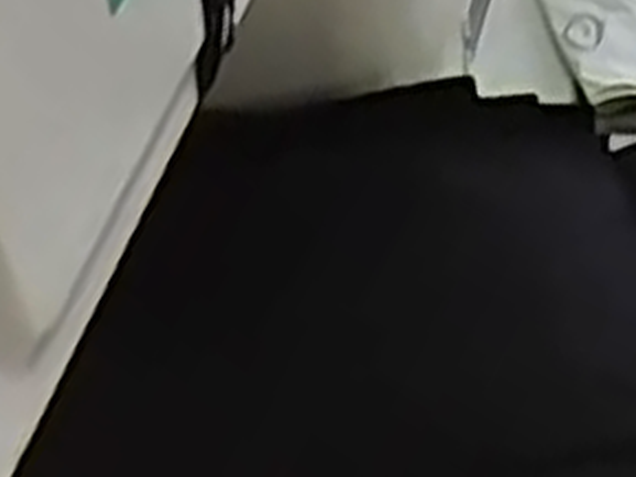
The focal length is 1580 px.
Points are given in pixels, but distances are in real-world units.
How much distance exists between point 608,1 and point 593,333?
16.0 centimetres

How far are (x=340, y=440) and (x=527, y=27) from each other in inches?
7.36

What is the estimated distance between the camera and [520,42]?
1.516 feet

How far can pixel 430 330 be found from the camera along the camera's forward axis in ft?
1.060

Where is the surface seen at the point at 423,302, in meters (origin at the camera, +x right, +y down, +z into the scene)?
(0.022, 0.013, 0.324)

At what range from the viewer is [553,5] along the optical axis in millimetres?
464

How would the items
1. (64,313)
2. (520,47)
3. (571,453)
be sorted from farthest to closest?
1. (520,47)
2. (571,453)
3. (64,313)

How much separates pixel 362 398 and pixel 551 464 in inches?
1.57

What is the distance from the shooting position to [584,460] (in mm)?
316

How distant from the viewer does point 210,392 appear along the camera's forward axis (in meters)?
0.324

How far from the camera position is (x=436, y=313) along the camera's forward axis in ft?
1.060

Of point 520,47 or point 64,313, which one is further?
point 520,47

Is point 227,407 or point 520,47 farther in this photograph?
point 520,47

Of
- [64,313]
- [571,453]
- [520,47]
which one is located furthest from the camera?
[520,47]

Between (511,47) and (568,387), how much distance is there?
0.553 ft

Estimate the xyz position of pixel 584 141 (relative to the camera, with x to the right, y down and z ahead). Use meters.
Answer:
(0.059, -0.021, 0.347)

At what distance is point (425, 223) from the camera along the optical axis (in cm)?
32.9

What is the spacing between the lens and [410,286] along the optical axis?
32.6 centimetres

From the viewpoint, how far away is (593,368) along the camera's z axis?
32.1 cm

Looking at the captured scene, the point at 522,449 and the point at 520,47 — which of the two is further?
the point at 520,47

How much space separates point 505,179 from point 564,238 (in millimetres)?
18

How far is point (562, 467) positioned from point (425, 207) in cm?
6.0

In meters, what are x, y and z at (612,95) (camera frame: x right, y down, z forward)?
(0.079, -0.038, 0.422)
